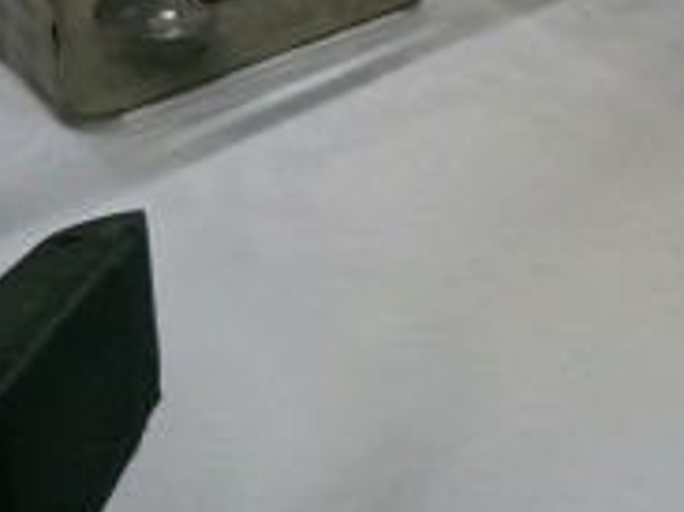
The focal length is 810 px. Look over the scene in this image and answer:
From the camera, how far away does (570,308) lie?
0.702ft

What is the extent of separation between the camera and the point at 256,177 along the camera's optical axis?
229 millimetres

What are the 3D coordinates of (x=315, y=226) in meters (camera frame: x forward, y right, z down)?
(0.220, -0.007, -0.008)

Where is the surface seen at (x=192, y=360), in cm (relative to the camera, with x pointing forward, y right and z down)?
(18.6, -3.3, 2.3)

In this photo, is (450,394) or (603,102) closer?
(450,394)

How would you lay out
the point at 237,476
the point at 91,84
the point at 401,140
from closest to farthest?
the point at 237,476
the point at 91,84
the point at 401,140

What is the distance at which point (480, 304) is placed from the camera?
0.690 feet

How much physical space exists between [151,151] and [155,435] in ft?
0.290

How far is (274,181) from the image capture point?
229 millimetres

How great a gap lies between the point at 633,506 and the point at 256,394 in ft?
0.283

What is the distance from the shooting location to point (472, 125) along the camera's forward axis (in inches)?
10.30

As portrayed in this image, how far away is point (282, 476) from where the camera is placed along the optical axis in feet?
0.559

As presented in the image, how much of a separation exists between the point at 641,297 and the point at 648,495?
0.198ft

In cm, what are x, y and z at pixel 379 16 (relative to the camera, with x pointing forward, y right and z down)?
(29.2, 1.4, -8.8)

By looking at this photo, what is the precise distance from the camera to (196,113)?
242 millimetres

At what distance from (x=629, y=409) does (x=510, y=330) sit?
3.4 cm

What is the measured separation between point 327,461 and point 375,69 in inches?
5.80

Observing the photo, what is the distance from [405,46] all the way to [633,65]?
9.3cm

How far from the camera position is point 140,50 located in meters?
0.221

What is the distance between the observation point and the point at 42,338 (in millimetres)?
73

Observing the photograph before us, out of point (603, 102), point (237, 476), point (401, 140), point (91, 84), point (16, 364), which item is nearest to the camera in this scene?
point (16, 364)

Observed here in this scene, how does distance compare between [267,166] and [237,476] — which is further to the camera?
[267,166]
